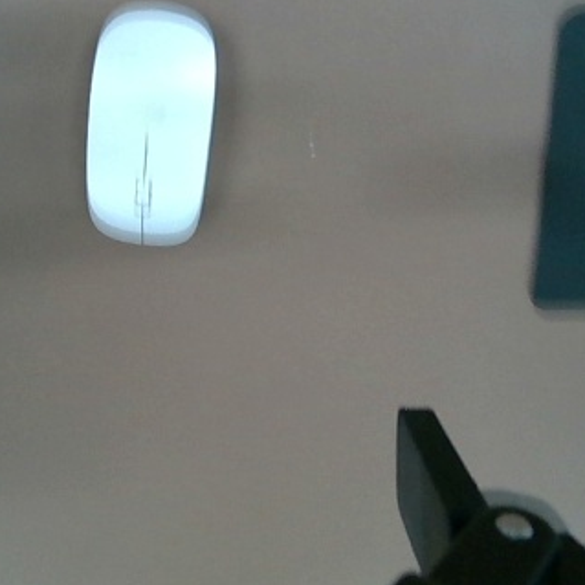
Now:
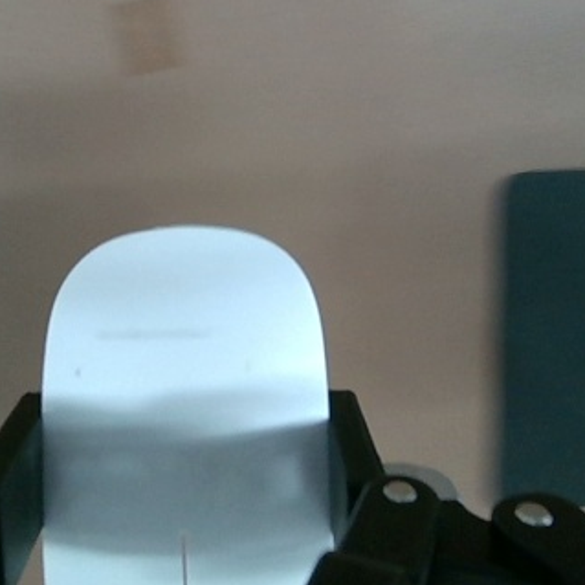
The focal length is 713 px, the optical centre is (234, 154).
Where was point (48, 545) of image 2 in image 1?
moved
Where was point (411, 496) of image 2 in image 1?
on the gripper
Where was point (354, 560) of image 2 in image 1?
on the gripper
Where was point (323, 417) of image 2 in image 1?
on the gripper
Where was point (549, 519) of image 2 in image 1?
on the gripper
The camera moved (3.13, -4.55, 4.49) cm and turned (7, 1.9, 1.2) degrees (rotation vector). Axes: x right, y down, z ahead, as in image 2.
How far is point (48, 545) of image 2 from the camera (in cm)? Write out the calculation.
In image 1: it moved, so can't triangulate
Depth by eye: about 14.4 cm
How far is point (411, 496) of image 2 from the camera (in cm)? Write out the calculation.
In image 1: it moves with the camera, so can't triangulate
Depth by eye: about 11.1 cm
